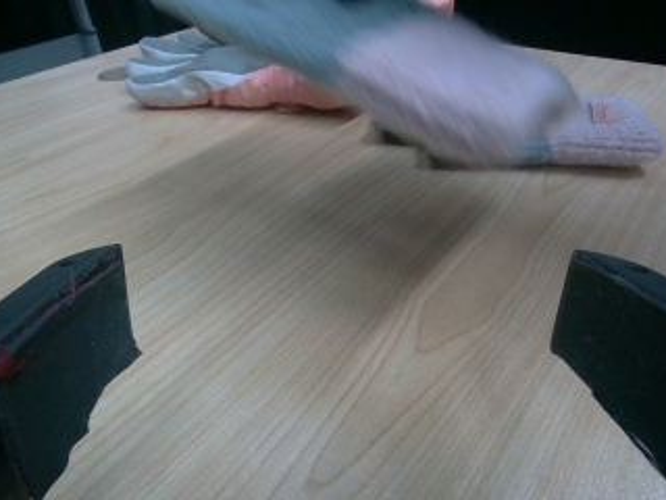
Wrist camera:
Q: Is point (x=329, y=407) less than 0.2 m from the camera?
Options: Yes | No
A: Yes
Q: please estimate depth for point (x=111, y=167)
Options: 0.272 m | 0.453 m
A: 0.272 m
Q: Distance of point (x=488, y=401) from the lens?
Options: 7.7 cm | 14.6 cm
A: 14.6 cm
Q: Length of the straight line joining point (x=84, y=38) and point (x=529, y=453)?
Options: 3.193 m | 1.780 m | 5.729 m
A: 1.780 m
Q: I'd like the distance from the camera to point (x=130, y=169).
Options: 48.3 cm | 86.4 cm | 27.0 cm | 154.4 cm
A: 27.0 cm
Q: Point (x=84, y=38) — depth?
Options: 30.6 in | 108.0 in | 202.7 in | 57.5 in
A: 57.5 in
